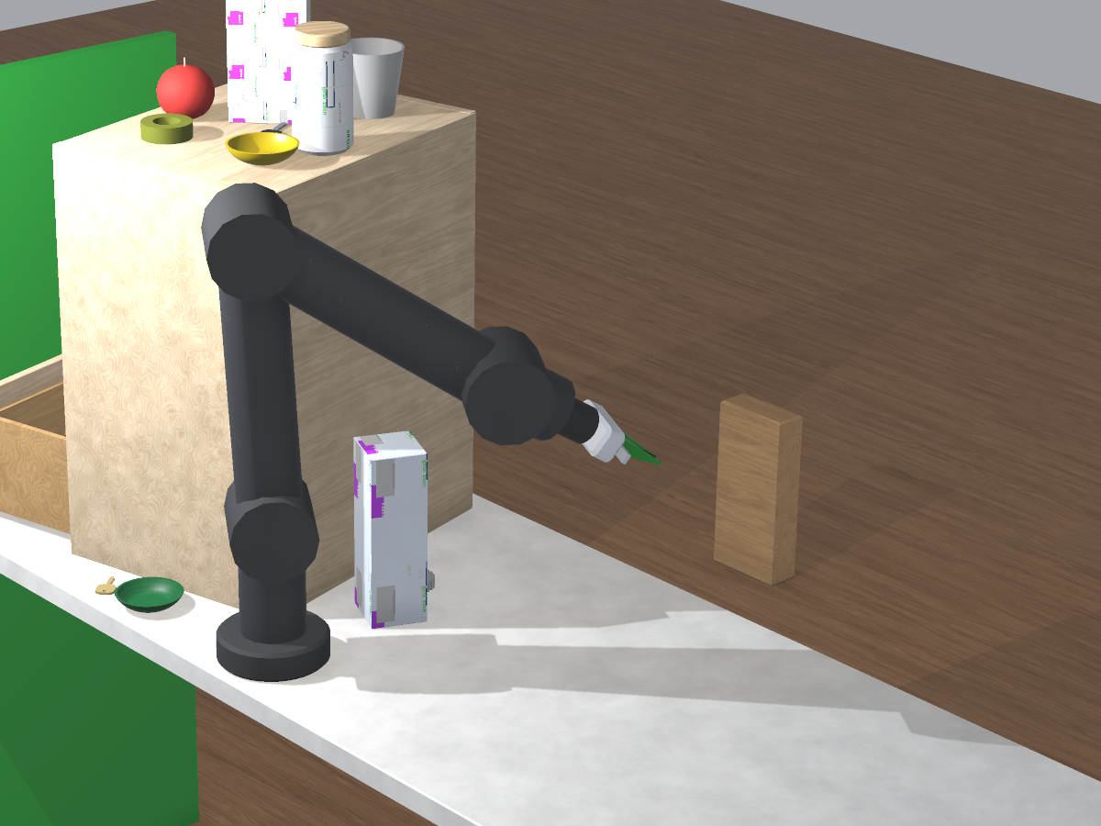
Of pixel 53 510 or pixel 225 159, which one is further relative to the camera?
pixel 53 510

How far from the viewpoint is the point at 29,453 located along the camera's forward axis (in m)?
3.636

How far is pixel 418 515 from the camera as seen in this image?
341.2 centimetres

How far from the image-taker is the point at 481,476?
571.8 cm

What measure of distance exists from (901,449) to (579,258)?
1249 millimetres

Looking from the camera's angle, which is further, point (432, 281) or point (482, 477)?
point (482, 477)

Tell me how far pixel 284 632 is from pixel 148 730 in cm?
111.8

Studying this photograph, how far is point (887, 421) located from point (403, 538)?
2727 millimetres

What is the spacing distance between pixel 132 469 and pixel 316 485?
22.4 centimetres

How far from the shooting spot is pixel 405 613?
3.454 meters

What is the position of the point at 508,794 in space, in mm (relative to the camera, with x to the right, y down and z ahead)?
(-43, 392, 3102)

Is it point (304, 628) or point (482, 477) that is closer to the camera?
point (304, 628)

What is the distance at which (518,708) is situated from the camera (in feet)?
10.749

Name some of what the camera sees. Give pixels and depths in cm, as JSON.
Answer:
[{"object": "cup", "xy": [375, 76], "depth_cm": 351.1}, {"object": "box", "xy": [391, 529], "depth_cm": 340.7}]

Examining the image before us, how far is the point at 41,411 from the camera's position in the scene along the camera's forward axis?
3738 millimetres

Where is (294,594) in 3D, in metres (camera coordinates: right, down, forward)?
(-0.282, 0.199, 3.319)

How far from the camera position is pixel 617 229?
706.9 cm

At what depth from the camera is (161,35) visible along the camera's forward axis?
13.258ft
